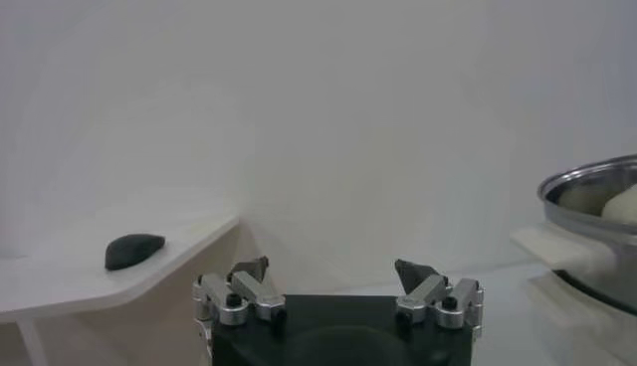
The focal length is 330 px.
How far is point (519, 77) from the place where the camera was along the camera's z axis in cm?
58.7

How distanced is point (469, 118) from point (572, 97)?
18.1cm

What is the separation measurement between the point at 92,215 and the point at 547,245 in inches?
33.88

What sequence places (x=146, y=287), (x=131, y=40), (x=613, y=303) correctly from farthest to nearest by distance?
(x=131, y=40), (x=146, y=287), (x=613, y=303)

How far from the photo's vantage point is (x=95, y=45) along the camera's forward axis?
65.9 cm

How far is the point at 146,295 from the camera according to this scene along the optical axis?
0.782m

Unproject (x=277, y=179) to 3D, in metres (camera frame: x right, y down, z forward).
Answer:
(-0.089, -0.010, 0.679)

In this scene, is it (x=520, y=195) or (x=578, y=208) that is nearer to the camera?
(x=578, y=208)

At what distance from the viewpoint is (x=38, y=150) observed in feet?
2.373

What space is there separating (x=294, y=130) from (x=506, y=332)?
0.490 metres

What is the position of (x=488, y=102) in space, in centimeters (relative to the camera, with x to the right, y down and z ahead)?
(31.1, -15.0, 60.2)

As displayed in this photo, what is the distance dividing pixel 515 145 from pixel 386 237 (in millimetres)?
299

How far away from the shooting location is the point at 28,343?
83.4 cm

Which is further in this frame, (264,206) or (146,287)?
(264,206)

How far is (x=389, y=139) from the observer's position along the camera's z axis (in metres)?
0.635

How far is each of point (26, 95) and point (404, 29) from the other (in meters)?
0.796

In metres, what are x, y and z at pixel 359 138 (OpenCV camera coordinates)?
(0.078, -0.089, 0.642)

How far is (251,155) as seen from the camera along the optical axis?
67.5 centimetres

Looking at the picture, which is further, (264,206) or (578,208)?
(264,206)

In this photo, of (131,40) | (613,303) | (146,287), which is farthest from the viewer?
(131,40)

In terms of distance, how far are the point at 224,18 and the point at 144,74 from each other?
20.2 centimetres

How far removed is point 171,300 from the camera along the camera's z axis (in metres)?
0.775

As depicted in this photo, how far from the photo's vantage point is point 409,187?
0.649 meters
